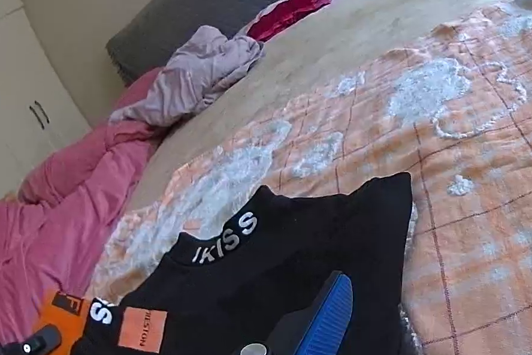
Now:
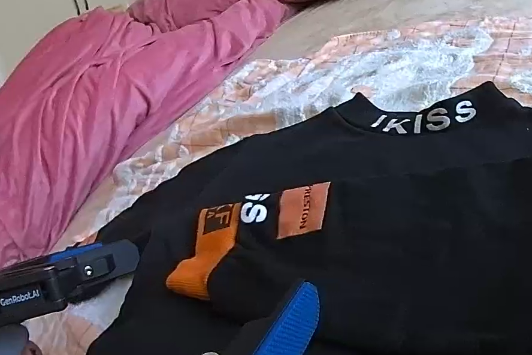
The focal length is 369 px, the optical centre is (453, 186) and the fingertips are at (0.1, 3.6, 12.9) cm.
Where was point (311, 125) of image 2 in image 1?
[158, 273]
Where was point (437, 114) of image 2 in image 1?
[228, 234]
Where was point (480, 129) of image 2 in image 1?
[263, 234]
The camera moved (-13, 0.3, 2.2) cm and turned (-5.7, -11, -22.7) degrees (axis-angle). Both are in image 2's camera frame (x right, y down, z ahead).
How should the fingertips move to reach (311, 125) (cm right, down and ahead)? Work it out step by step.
In image 1: (158, 273)
Lens distortion: too large to triangulate
Depth ≈ 33.8 cm
Right of the camera ≈ -13.9 cm
Down from the camera ≈ -6.0 cm
Offset = (right, down, depth) - fingertips = (-13.9, -6.0, 33.8) - (0.1, 3.6, 12.9) = (-14.0, -9.6, 20.9) cm
Is that point where the fingertips would close? no
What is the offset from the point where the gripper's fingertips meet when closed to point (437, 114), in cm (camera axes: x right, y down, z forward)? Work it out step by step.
In image 1: (228, 234)
Lens distortion: too large to triangulate
Depth ≈ 30.4 cm
Right of the camera = (x - centre x) × depth / focal length = (437 - 453) × 30.4 / 369 = -1.3 cm
Down from the camera = (y - centre y) × depth / focal length = (114 - 186) × 30.4 / 369 = -5.9 cm
Offset = (right, down, depth) - fingertips = (-1.3, -5.9, 30.4) - (0.1, 3.6, 12.9) = (-1.4, -9.5, 17.5) cm
Is that point where the fingertips would close? no
